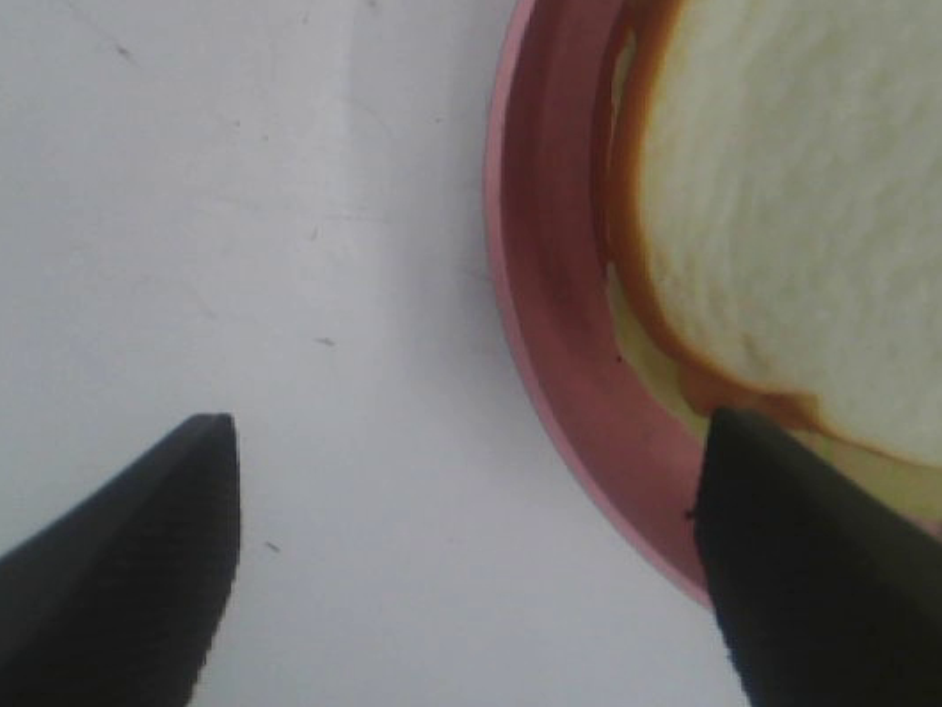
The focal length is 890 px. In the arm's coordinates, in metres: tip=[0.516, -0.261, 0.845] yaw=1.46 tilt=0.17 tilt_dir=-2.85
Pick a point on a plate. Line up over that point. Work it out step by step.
Plate: pixel (546, 299)
Going straight down, the gripper lands at: (485, 293)
Offset right in the image ≈ 0.014 m
Offset up in the image ≈ 0.004 m
Image right, in the arm's axes = (cos(yaw), sin(yaw)) = (cos(1.46), sin(1.46)) = (0.111, 0.994)
Image up, in the arm's axes = (-sin(yaw), cos(yaw)) = (-0.994, 0.111)
Move = offset right × image right + offset up × image up = 0.014 × (0.111, 0.994) + 0.004 × (-0.994, 0.111) = (-0.002, 0.014) m
Goal = tip + move = (0.516, -0.261) + (-0.002, 0.014) = (0.514, -0.247) m
Length of the move = √((-0.002)² + 0.014²) = 0.014 m
Lined up before moving (within 0.02 m)? 0.014 < 0.02, so yes
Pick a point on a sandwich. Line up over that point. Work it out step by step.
Sandwich: pixel (859, 157)
Going straight down, the gripper lands at: (485, 293)
Offset right in the image ≈ 0.064 m
Offset up in the image ≈ 0.039 m
Image right, in the arm's axes = (cos(yaw), sin(yaw)) = (cos(1.46), sin(1.46)) = (0.111, 0.994)
Image up, in the arm's axes = (-sin(yaw), cos(yaw)) = (-0.994, 0.111)
Move = offset right × image right + offset up × image up = 0.064 × (0.111, 0.994) + 0.039 × (-0.994, 0.111) = (-0.032, 0.068) m
Goal = tip + move = (0.516, -0.261) + (-0.032, 0.068) = (0.484, -0.193) m
Length of the move = √((-0.032)² + 0.068²) = 0.075 m
Lined up before moving (within 0.02 m)? 0.075 ≥ 0.02, so no
